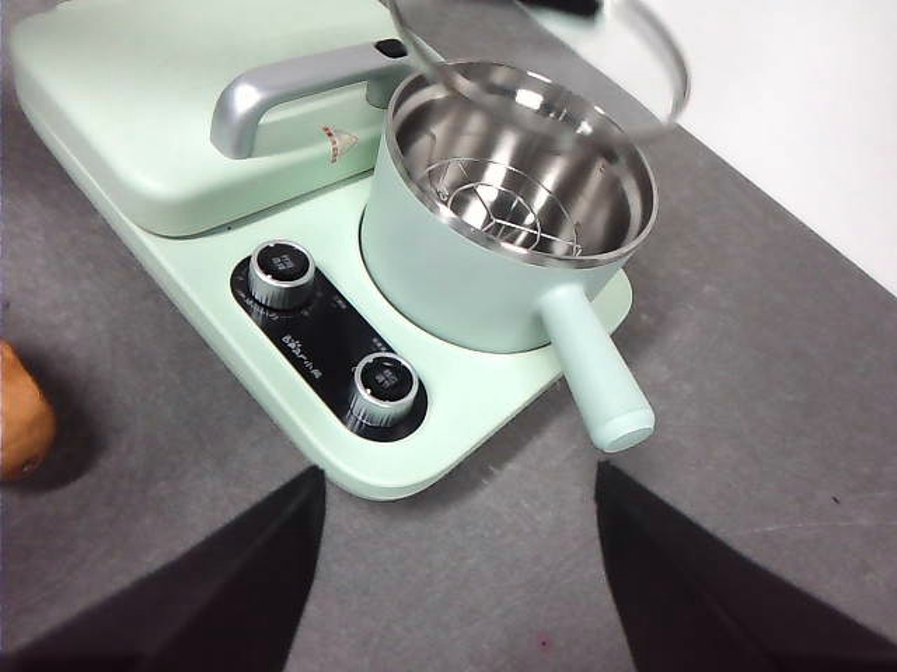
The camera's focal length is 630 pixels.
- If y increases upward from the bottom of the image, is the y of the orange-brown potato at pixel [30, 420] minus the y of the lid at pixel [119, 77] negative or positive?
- Negative
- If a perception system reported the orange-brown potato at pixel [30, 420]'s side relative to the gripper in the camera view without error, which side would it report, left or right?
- Left
